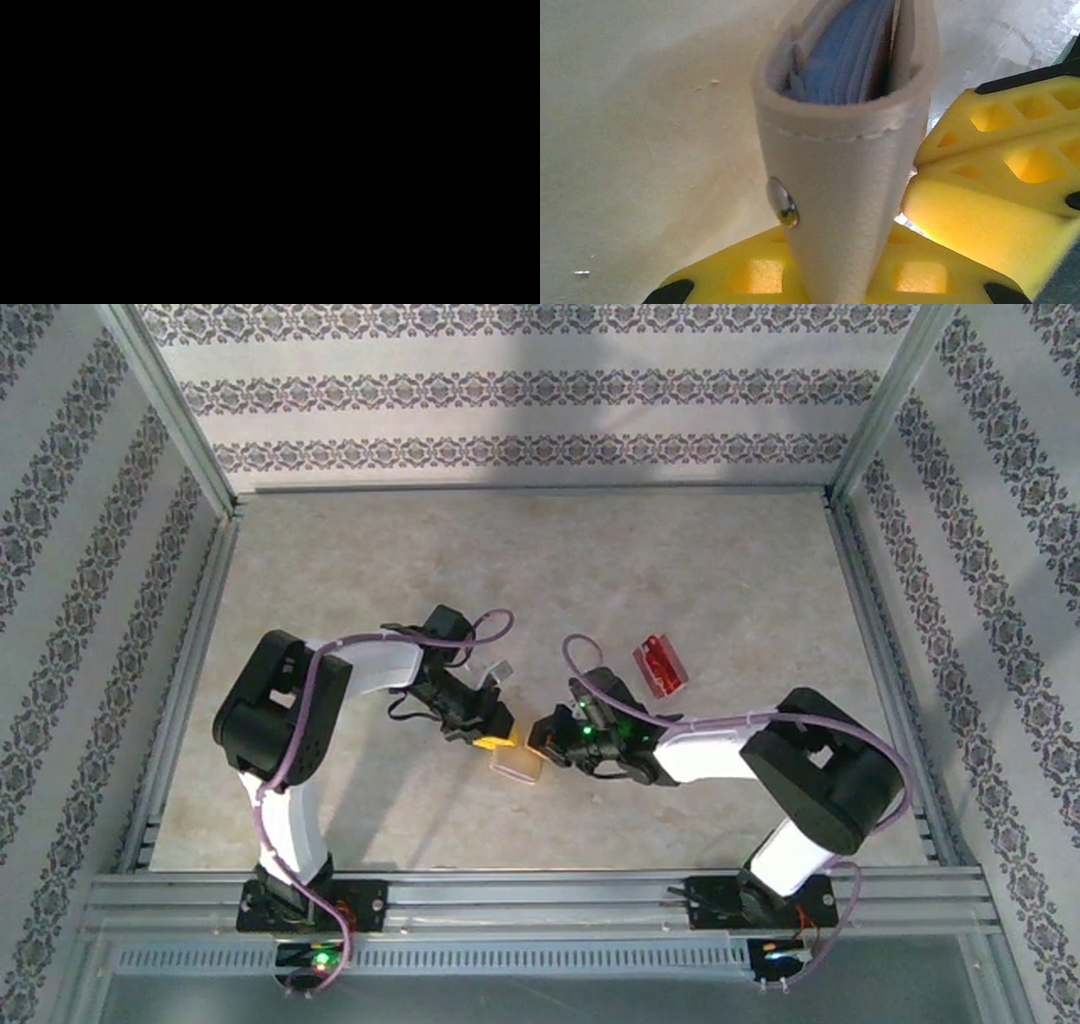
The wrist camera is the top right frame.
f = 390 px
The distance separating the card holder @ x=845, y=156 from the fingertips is 2.4 inches.
